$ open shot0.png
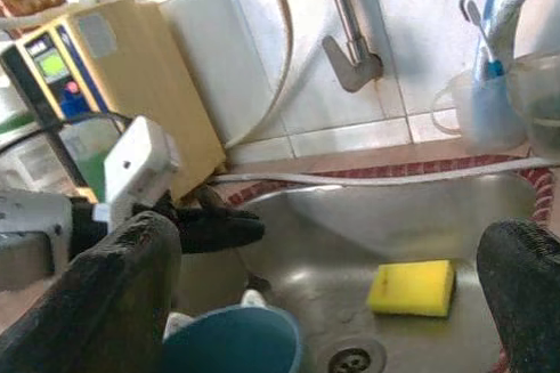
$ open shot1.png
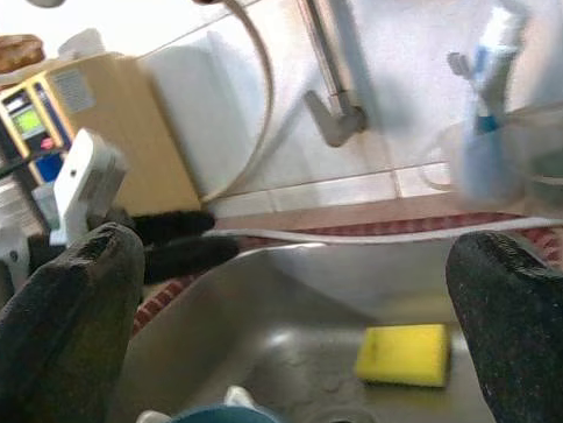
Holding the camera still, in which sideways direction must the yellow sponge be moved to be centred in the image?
left
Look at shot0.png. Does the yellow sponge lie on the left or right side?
right
